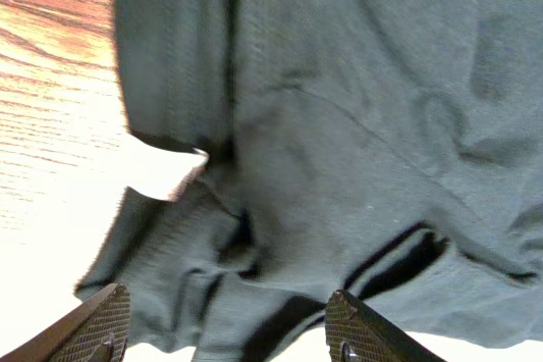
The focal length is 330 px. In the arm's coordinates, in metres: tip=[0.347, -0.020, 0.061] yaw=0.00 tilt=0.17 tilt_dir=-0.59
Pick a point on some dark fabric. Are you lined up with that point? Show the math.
Dark fabric: pixel (364, 107)
Going straight down, the gripper lands at: (207, 181)
Error right in the image: about 0.068 m
Error up in the image: about 0.033 m
Image right, in the arm's axes = (cos(yaw), sin(yaw)) = (cos(0.00), sin(0.00)) = (1.000, 0.000)
Image up, in the arm's axes = (-sin(yaw), cos(yaw)) = (0.000, 1.000)
Move = error right * image right + error up * image up = 0.068 * (1.000, 0.000) + 0.033 * (0.000, 1.000) = (0.068, 0.033) m
New position = tip + move = (0.347, -0.020) + (0.068, 0.033) = (0.415, 0.013) m
Distance to move = sqrt(0.068^2 + 0.033^2) = 0.076 m
Lined up (within 0.02 m)? 0.076 >= 0.02, so no
